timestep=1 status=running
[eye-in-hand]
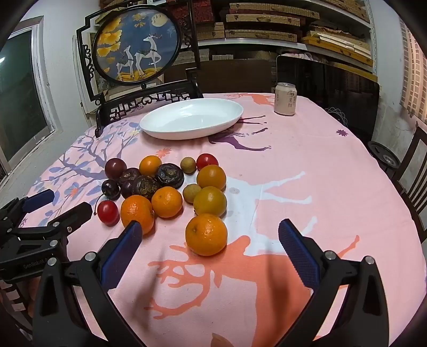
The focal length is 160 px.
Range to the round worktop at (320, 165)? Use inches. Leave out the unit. 9.2
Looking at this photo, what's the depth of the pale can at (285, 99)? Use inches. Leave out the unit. 15.1
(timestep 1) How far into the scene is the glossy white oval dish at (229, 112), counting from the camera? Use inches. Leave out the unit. 16.2
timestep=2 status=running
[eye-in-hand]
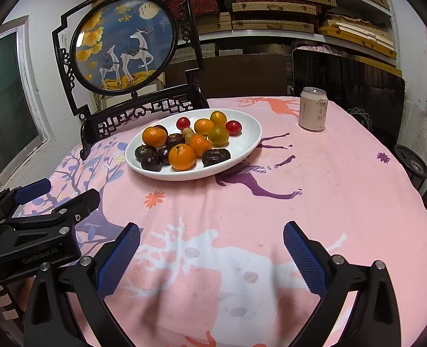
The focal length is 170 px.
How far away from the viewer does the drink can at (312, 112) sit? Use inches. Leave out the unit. 12.1
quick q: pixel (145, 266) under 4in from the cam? Nope.
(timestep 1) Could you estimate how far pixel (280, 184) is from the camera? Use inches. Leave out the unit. 8.5
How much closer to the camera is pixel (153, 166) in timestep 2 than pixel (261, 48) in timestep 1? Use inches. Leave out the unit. 26.5
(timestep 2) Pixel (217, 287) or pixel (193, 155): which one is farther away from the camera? pixel (193, 155)
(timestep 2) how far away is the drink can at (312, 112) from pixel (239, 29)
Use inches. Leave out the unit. 35.9
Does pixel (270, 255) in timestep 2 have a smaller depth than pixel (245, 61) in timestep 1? Yep.
